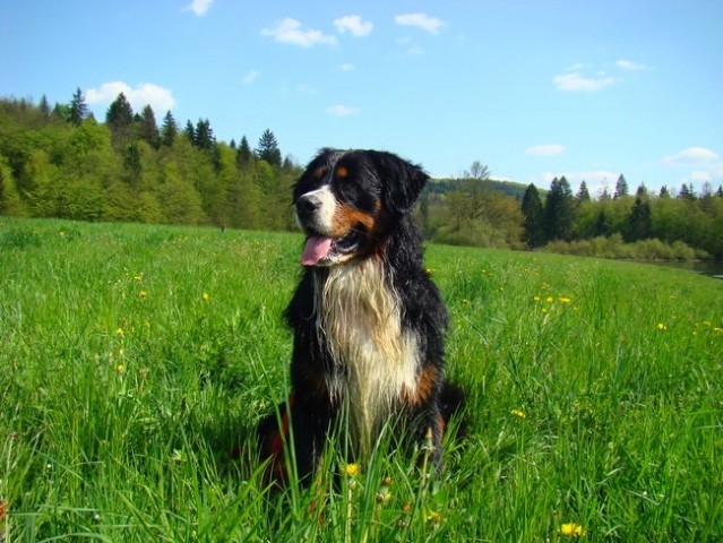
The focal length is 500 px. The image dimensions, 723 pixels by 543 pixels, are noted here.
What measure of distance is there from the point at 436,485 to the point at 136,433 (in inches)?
52.3

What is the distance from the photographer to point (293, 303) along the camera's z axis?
278 centimetres

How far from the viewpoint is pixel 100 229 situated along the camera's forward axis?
1700cm

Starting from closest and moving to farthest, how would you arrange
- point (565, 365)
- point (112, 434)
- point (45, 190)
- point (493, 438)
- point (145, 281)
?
1. point (112, 434)
2. point (493, 438)
3. point (565, 365)
4. point (145, 281)
5. point (45, 190)

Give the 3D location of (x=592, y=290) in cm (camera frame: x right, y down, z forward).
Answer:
(268, 22, 582)

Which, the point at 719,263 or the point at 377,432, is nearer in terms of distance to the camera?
the point at 377,432

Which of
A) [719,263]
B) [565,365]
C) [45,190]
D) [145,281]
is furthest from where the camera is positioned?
[719,263]

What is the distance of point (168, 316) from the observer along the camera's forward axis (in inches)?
153

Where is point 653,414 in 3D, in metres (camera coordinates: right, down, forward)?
(1.35, 0.66, 2.33)

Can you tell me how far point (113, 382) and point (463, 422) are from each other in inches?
70.0

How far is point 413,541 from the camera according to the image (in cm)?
136

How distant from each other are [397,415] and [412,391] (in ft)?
0.48

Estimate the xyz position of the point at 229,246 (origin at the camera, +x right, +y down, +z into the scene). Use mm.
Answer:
(-2914, -560, 11047)

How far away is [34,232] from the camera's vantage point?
31.0 feet

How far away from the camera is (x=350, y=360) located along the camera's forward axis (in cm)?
256

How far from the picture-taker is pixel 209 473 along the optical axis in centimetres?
184

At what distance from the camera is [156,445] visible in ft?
6.06

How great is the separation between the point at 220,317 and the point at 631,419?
112 inches

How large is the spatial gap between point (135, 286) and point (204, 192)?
73.3 m

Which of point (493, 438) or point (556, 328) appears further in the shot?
point (556, 328)

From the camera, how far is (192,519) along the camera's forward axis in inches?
58.1

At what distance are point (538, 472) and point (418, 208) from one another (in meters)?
1.71

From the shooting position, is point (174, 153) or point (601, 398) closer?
point (601, 398)
